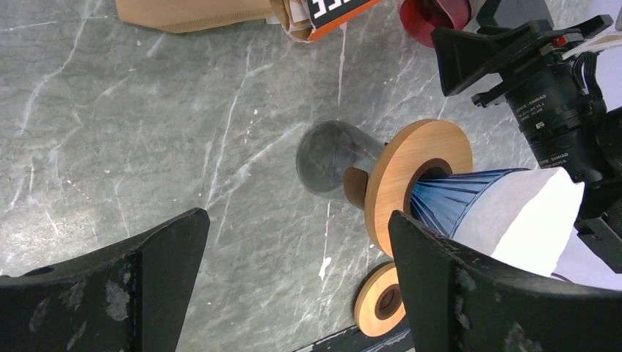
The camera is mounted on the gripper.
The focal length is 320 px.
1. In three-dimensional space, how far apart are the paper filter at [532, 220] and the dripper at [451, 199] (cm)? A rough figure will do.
About 5 cm.
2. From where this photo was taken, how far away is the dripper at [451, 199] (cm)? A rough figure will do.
About 21 cm.
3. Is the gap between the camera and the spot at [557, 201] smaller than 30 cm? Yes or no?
Yes.
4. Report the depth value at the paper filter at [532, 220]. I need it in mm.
About 166 mm.
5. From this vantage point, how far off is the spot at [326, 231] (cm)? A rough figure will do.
About 40 cm.
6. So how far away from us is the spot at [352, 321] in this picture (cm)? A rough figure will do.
About 49 cm.
